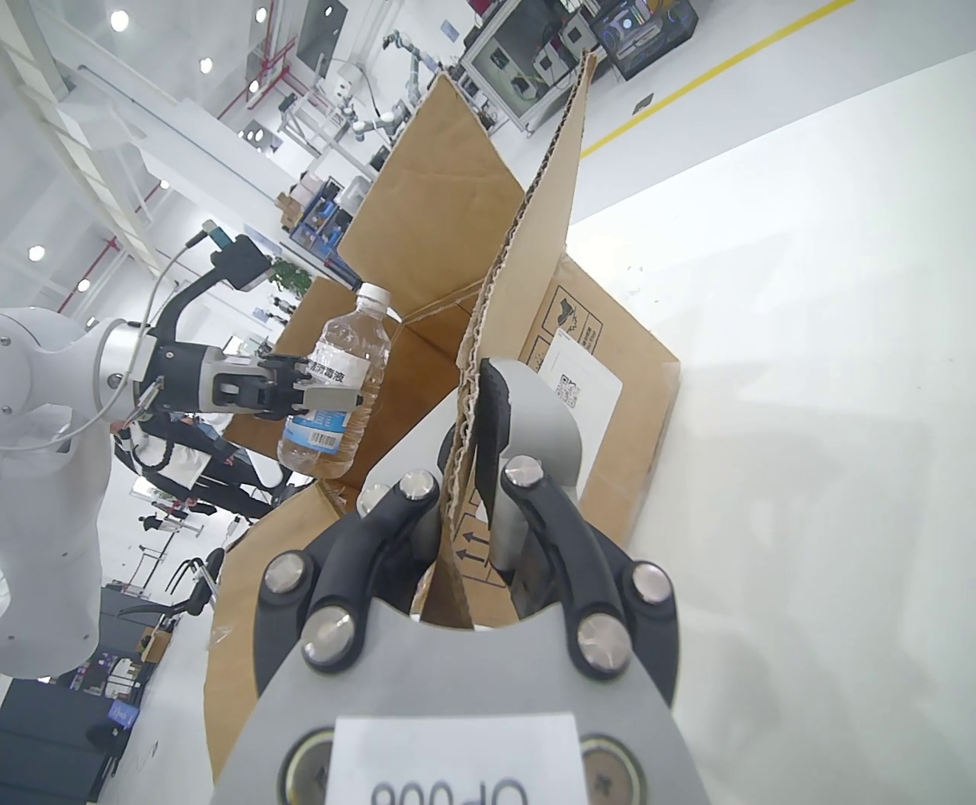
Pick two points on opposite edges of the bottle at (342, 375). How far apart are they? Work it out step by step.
Physical span ~ 18.1 cm
Endpoints: (308, 475), (374, 285)
Span in pixels = sqrt((374 - 308)**2 + (475 - 285)**2) = 201 px
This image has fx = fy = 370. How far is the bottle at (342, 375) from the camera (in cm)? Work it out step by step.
Distance = focal length * physical span / span in pixels = 370 * 18.1 / 201 = 33.3 cm
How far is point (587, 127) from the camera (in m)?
2.446
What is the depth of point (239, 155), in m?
4.999
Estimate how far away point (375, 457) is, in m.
0.393
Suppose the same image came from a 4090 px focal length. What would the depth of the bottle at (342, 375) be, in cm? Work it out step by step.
Distance = focal length * physical span / span in pixels = 4090 * 18.1 / 201 = 368.3 cm
